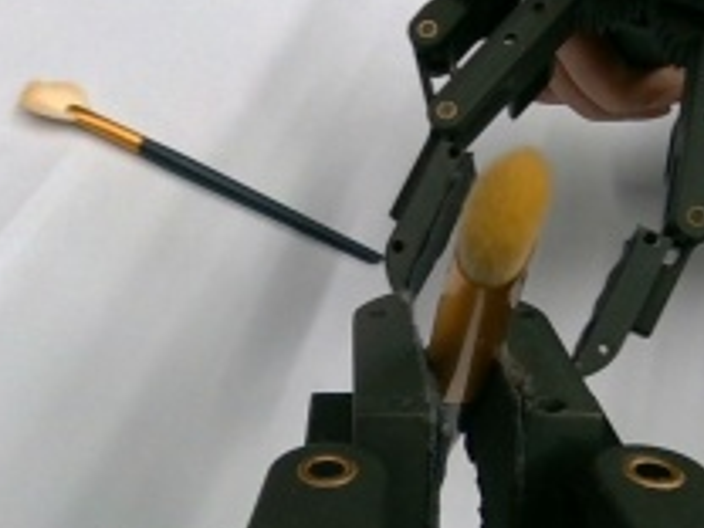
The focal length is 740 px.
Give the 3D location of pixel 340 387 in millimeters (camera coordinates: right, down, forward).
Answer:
(-4, 44, 259)

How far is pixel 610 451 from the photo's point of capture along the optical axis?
7.2cm

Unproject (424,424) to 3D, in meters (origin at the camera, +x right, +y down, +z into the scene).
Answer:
(0.008, 0.017, 0.077)

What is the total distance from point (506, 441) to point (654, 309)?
0.10 metres

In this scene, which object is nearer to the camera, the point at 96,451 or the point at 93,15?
the point at 96,451

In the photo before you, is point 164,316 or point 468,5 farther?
point 164,316

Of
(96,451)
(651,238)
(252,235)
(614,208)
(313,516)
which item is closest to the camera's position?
(313,516)

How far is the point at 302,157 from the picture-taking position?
0.32m

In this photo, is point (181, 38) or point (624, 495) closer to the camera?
point (624, 495)

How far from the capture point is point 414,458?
0.252 ft

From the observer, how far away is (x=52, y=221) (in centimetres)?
28.3

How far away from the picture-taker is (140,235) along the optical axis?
285 millimetres

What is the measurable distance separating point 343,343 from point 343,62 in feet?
0.51

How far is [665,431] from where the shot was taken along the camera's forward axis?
10.67 inches

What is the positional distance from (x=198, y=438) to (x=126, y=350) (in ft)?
0.14

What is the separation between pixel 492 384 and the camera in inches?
3.49

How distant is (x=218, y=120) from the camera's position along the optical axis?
1.072 ft

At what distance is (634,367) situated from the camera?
11.28 inches

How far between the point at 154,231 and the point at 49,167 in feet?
0.17

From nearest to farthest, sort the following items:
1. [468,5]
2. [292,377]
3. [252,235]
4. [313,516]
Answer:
[313,516] → [468,5] → [292,377] → [252,235]

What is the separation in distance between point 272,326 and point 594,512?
0.690 feet

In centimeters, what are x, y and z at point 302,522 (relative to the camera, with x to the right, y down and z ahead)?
(-0.4, 2.2, 6.3)

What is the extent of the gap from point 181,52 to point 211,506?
212 mm
